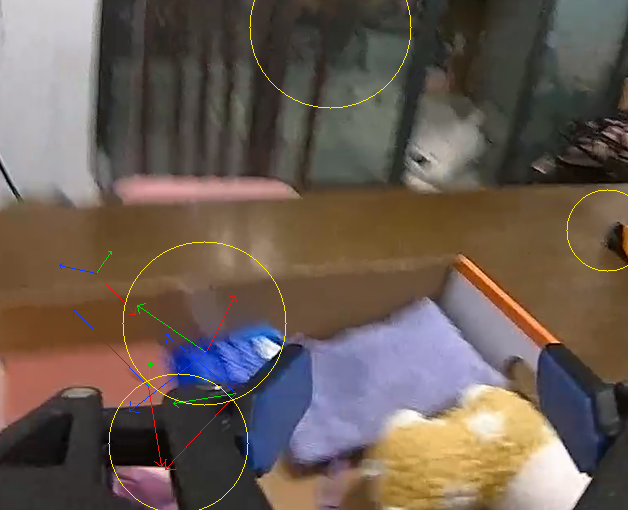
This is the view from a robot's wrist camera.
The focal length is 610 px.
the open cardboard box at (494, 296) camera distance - 38.1 centimeters
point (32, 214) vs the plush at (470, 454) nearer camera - the plush at (470, 454)
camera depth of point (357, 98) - 221.6 centimeters
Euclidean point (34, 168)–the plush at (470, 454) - 182.9 centimeters
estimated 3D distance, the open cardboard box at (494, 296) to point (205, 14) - 103.5 centimeters
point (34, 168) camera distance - 178.5 centimeters
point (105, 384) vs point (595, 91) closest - point (105, 384)
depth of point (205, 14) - 119.8 centimeters
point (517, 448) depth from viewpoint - 28.8 centimeters
